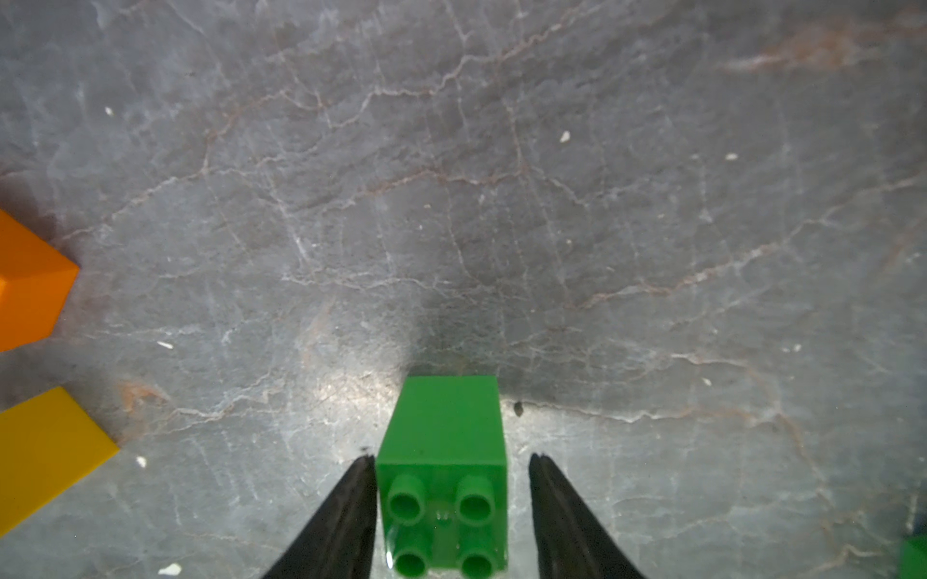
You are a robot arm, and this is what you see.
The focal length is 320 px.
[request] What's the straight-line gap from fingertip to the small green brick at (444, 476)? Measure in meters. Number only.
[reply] 0.020
